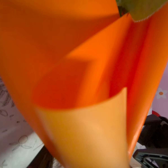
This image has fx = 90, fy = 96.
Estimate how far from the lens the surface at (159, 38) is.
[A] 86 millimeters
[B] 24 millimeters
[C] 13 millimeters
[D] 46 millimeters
A
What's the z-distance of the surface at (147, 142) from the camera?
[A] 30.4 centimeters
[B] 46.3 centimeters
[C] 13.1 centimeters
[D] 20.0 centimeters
D
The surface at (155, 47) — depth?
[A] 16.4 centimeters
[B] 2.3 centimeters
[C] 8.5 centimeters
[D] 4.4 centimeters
C
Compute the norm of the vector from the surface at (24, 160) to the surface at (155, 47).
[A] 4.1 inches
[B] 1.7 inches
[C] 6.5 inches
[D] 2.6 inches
C
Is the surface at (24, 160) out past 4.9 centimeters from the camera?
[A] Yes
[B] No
A
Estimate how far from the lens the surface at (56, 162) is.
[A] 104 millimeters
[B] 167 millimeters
A
